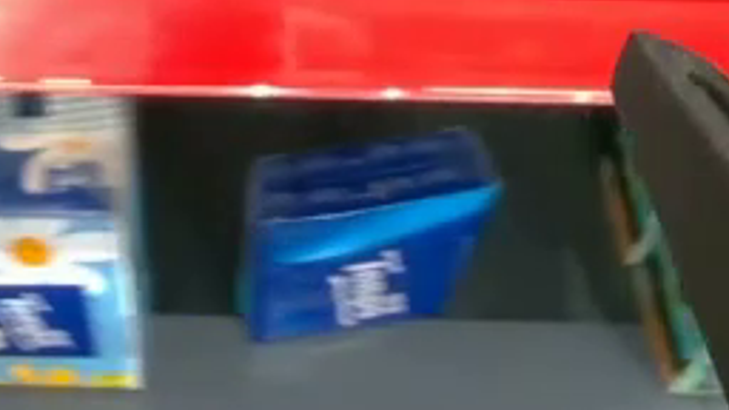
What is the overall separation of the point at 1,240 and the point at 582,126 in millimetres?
509

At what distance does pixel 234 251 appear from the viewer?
711mm

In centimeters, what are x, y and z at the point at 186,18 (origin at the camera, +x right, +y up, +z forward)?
(-5.5, 5.8, 28.3)

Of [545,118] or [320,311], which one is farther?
[545,118]

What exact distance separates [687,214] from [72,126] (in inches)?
16.60

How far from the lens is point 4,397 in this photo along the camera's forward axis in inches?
24.51

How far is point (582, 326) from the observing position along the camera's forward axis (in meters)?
0.733

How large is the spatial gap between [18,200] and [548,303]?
41.3cm

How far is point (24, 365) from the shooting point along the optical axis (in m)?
0.601

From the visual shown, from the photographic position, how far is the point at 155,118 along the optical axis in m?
0.757

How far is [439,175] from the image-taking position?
1.943 ft

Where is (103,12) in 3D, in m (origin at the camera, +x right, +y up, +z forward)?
(-0.080, 0.059, 0.277)

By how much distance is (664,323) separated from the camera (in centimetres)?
72.0

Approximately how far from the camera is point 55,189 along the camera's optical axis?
484 mm

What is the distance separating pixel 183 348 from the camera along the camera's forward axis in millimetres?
664

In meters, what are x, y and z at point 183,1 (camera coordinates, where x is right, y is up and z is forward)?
(-0.055, 0.063, 0.281)

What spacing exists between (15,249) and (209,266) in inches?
8.83

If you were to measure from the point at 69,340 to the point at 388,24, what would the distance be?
36.9 cm

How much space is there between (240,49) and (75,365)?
38.4cm
